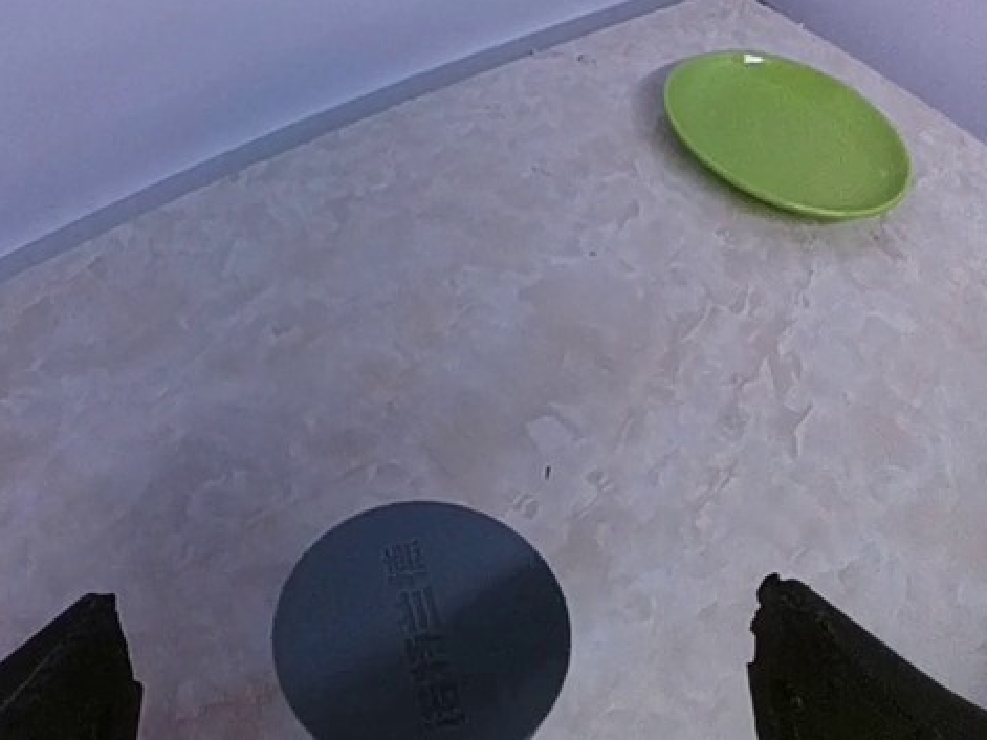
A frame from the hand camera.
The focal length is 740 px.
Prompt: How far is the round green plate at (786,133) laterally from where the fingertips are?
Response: Roughly 0.203 meters to the right.

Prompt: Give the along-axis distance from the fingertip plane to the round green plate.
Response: Approximately 0.317 meters.

